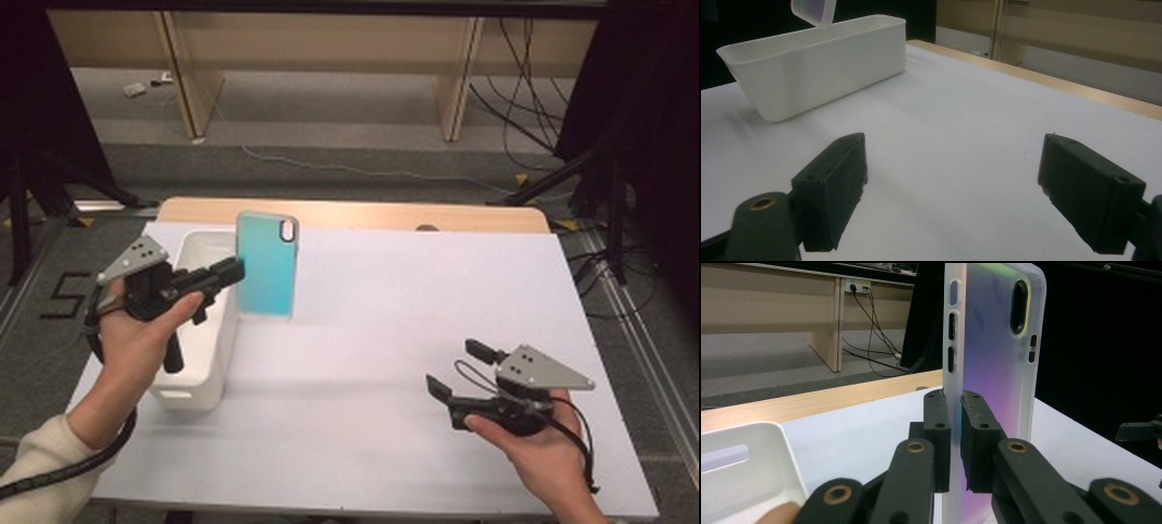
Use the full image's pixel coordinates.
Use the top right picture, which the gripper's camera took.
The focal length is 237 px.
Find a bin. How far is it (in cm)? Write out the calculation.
Position in the image: (819, 65)
Edge pixels: (740, 86), (905, 51)
Apparent size = sqrt((905 - 740)^2 + (86 - 51)^2) = 169 px
Physical size ≈ 25.6 cm
Depth = focal length * physical size / apparent size = 237 * 25.6 / 169 = 35.9 cm
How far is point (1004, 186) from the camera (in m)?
0.241
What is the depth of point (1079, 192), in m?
0.075
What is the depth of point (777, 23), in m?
0.788
